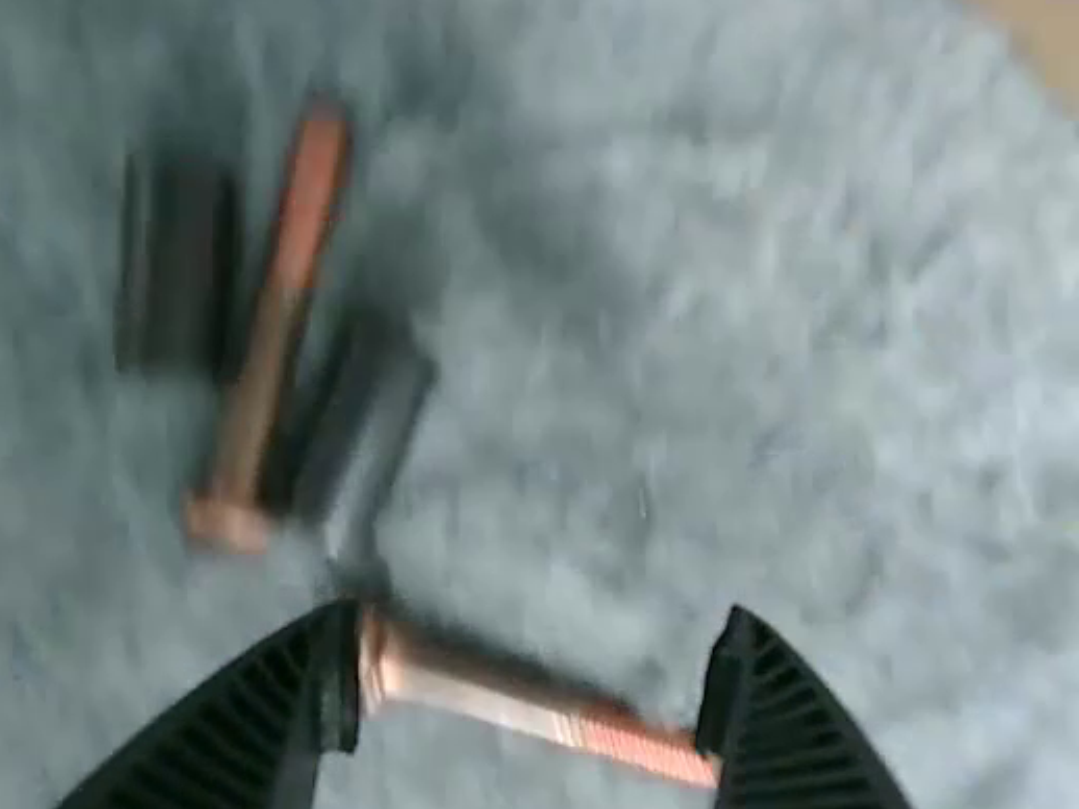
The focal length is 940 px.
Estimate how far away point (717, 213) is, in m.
0.161
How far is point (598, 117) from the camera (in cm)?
15.9
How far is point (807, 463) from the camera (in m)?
0.167
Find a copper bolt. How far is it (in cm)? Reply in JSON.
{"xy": [226, 516], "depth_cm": 15.8}
